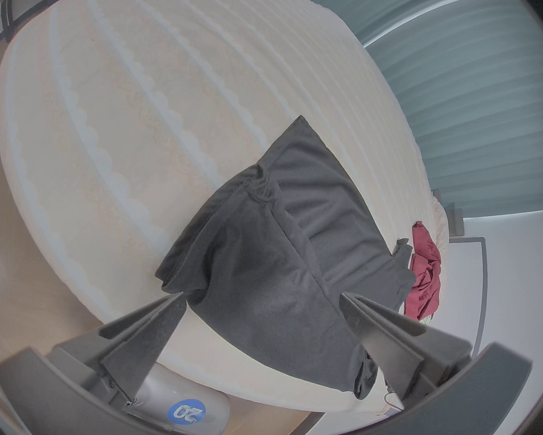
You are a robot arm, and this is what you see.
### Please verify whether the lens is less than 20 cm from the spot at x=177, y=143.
yes

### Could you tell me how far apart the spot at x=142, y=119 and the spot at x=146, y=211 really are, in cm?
I'd say 8.9 cm.

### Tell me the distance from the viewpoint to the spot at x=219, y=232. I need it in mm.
I'd estimate 149 mm.

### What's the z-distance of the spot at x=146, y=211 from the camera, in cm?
Roughly 11.9 cm from the viewpoint.

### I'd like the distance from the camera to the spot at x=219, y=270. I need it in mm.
The spot at x=219, y=270 sits about 144 mm away.

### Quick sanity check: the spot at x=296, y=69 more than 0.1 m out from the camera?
yes

